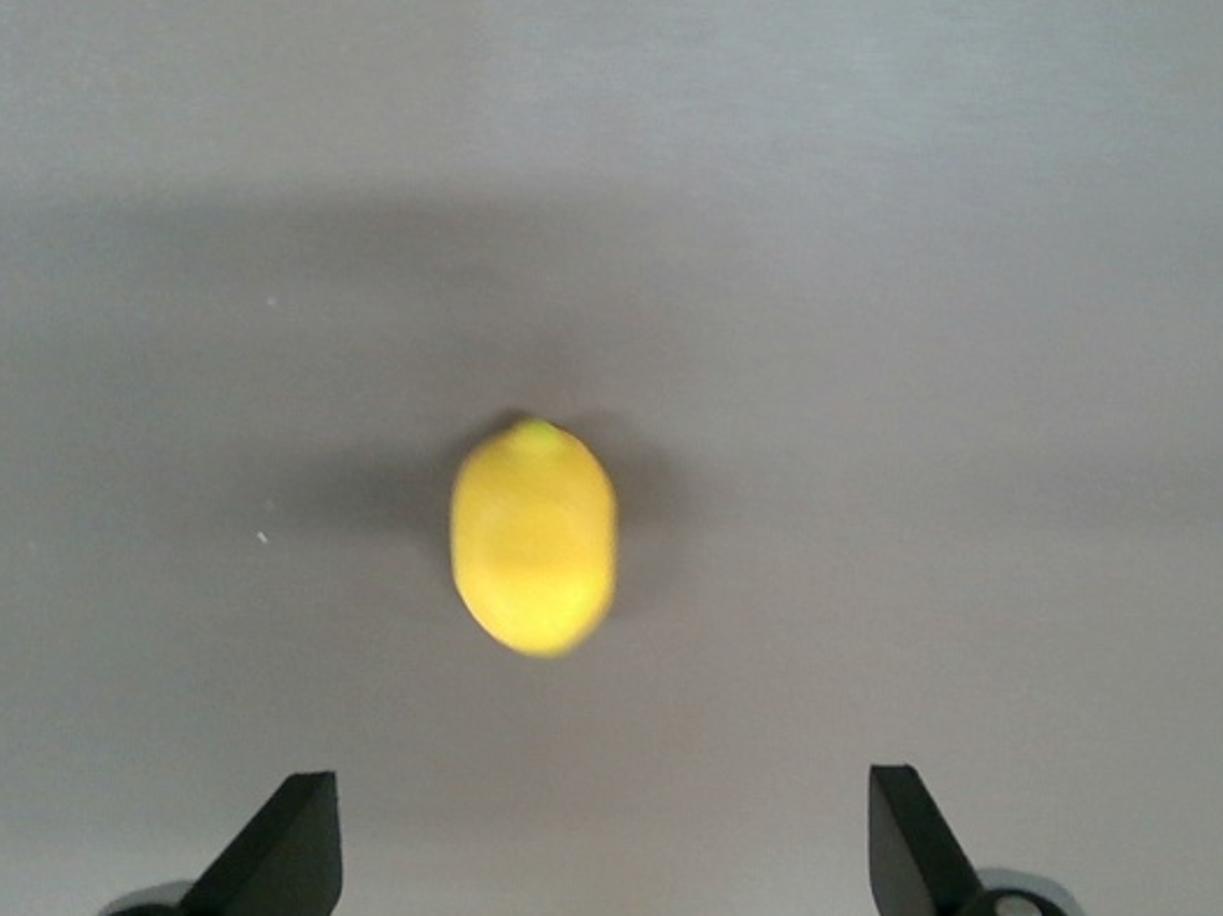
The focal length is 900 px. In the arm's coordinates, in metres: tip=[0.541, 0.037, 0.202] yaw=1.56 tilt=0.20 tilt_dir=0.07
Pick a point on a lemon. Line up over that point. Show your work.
Lemon: pixel (531, 498)
Where the gripper would land: (621, 447)
Error right in the picture ≈ -0.031 m
Error up in the picture ≈ -0.003 m
Picture right, in the arm's axes = (cos(yaw), sin(yaw)) = (cos(1.56), sin(1.56)) = (0.011, 1.000)
Picture up, in the arm's axes = (-sin(yaw), cos(yaw)) = (-1.000, 0.011)
Move = error right * picture right + error up * picture up = -0.031 * (0.011, 1.000) + (-0.003) * (-1.000, 0.011) = (0.003, -0.031) m
Goal = tip + move = (0.541, 0.037) + (0.003, -0.031) = (0.544, 0.006) m
Length of the move = sqrt(0.003^2 + (-0.031)^2) = 0.031 m
Lined up to begin with (within 0.02 m)? 0.031 >= 0.02, so no
